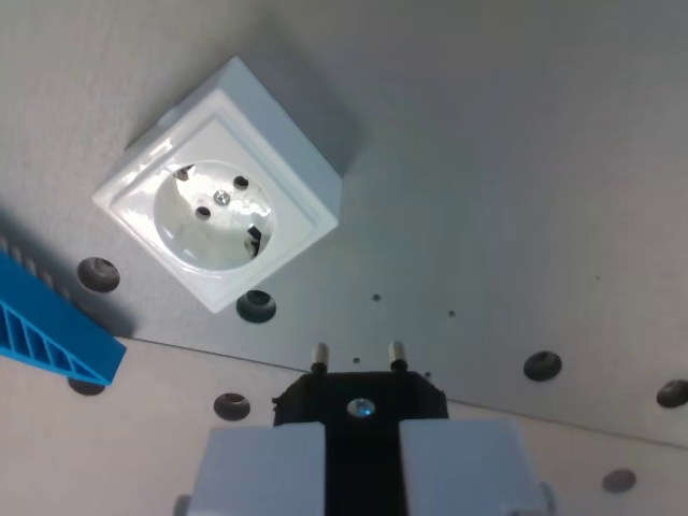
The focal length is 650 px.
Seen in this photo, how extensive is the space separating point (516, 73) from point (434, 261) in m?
0.08

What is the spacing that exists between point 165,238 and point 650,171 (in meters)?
0.19

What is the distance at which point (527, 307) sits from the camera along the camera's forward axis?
0.983 ft

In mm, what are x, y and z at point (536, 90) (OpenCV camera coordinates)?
(71, -63, 254)

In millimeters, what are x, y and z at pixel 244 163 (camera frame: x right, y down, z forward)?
(-34, -30, 214)

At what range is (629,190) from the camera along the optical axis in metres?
0.27

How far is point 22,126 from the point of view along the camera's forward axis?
258 mm

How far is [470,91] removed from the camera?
254mm

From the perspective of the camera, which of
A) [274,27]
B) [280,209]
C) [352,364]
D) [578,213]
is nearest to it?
[280,209]

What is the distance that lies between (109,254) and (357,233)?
0.10 meters

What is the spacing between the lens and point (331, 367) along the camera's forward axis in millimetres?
312

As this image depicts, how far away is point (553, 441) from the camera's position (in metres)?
0.34

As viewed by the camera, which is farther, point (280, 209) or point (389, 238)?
point (389, 238)

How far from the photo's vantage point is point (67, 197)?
0.891ft

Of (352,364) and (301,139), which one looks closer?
(301,139)

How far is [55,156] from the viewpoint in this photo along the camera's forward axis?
264mm

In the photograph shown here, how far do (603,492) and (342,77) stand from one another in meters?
0.26

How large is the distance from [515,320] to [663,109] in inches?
4.19

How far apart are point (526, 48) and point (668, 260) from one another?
0.12m

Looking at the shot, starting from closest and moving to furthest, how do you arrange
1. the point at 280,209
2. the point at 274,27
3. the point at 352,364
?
1. the point at 280,209
2. the point at 274,27
3. the point at 352,364

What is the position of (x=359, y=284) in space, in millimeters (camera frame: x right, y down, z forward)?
(5, 12, 292)

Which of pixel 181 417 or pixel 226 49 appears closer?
pixel 226 49

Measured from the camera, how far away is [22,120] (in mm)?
257
